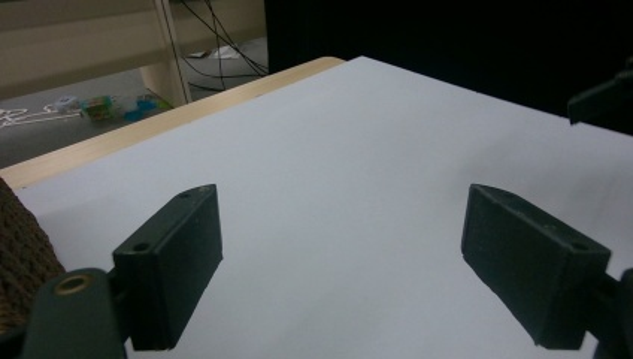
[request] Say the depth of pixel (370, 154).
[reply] 40.3 cm
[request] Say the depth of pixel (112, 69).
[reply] 141.8 cm
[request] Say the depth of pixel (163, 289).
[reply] 6.7 cm
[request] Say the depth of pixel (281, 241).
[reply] 29.8 cm
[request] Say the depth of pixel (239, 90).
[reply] 58.5 cm
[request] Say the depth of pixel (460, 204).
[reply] 33.8 cm
